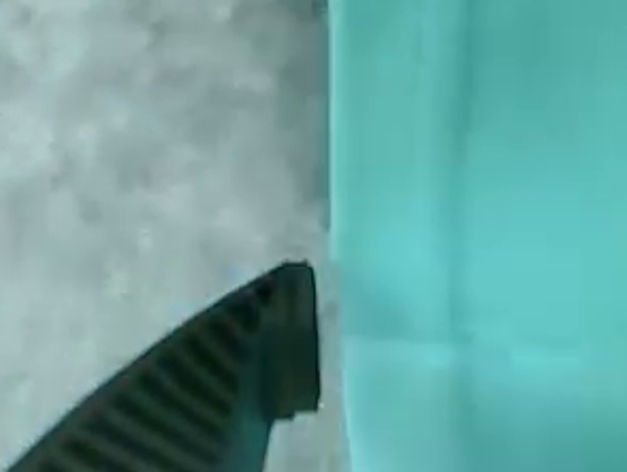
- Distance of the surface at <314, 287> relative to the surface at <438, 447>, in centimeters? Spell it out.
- three centimetres
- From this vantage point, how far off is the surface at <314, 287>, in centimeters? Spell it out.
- thirteen centimetres
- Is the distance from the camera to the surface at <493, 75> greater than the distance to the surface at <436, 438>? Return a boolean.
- false
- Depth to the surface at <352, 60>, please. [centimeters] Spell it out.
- thirteen centimetres
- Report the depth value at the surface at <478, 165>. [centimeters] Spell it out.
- twelve centimetres
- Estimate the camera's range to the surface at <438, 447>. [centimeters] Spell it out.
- fourteen centimetres
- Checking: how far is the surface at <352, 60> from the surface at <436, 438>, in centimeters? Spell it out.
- six centimetres
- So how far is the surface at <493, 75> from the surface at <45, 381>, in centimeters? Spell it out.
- eight centimetres
